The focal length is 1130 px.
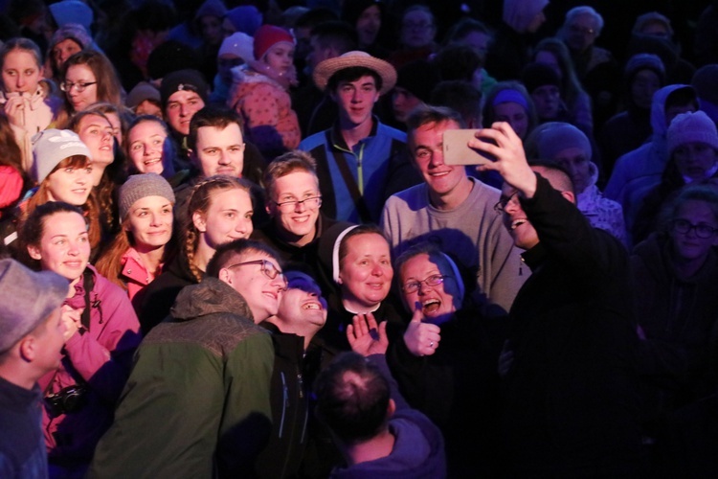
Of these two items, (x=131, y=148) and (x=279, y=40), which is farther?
(x=279, y=40)

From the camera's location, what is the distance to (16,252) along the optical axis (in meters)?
5.39

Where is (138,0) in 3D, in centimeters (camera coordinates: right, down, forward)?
(-238, -257, 1221)

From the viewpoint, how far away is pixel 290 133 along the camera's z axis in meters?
8.06

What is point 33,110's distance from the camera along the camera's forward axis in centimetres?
750

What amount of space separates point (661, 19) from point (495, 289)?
251 inches

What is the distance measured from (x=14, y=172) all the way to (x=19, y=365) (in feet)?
9.14

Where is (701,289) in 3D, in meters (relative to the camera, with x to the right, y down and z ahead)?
(1.72, 0.25, 5.68)

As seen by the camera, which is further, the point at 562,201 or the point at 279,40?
the point at 279,40

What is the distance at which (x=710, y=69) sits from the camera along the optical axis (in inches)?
335

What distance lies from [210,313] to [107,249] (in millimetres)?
1584

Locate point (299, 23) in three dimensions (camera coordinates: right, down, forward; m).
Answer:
(-0.55, -2.00, 10.48)

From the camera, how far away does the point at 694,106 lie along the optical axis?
26.2 feet

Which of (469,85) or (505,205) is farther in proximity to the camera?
(469,85)

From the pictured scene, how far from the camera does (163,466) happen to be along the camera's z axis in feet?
14.3

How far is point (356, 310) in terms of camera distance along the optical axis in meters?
5.48

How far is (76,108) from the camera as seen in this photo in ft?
24.8

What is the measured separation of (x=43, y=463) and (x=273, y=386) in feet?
3.77

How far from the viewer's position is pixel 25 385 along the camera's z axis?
367 centimetres

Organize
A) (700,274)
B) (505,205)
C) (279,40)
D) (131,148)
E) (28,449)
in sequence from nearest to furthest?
(28,449) < (505,205) < (700,274) < (131,148) < (279,40)

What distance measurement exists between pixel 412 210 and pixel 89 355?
1974 millimetres

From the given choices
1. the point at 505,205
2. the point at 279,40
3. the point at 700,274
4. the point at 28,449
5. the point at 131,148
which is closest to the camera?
the point at 28,449

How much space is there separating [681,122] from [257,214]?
2792 mm
